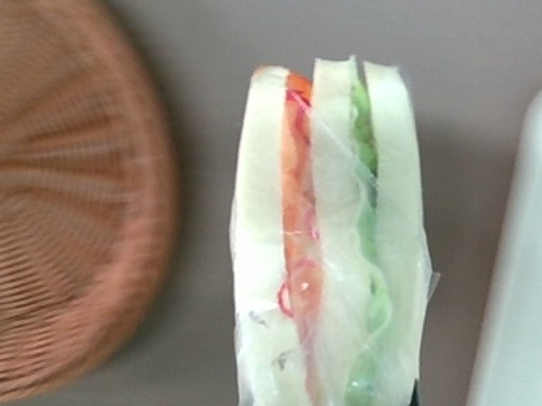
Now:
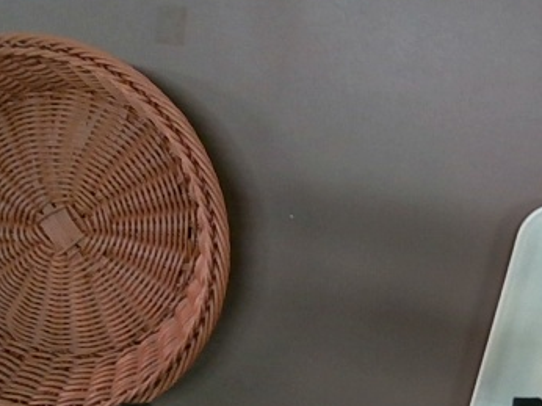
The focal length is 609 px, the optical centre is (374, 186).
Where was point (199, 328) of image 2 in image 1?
[150, 272]
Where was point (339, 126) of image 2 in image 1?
[298, 1]
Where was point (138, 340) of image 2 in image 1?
[77, 294]
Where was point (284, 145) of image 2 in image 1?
[230, 32]
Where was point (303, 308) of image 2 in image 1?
hidden
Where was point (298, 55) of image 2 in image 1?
out of view
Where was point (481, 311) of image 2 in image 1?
[495, 222]
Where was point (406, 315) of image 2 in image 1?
hidden
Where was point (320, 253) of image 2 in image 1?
hidden
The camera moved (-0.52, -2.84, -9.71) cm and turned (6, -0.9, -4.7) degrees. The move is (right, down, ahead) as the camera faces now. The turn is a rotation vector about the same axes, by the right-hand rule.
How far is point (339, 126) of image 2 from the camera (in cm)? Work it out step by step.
In image 1: (298, 1)
Lens distortion: small
Corrected for the turn = (298, 1) rotated by (-6, 0.9, 4.7) degrees = (322, 64)
Parallax in y = 64 - 126 = -62 px
Pixels from centre = 64 - 186 = -122 px
Depth = (focal length · move down - pixels from centre · move ahead) / parallax = (609 · (-2.84) - (-122) · (-9.71)) / (-62) = (-1729.56 - 1184.62) / (-62) = -2914.18 / (-62) = 47.0 cm
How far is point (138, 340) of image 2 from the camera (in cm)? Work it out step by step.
In image 1: (77, 294)
Lens distortion: small
Corrected for the turn = (77, 294) rotated by (-6, 0.9, 4.7) degrees = (72, 335)
Parallax in x = 72 - 138 = -66 px
Pixels from centre = 72 - 374 = -302 px
Depth = (focal length · move right - pixels from centre · move ahead) / parallax = (609 · (-0.52) - (-302) · (-9.71)) / (-66) = (-316.68 - 2932.42) / (-66) = -3249.1 / (-66) = 49.2 cm
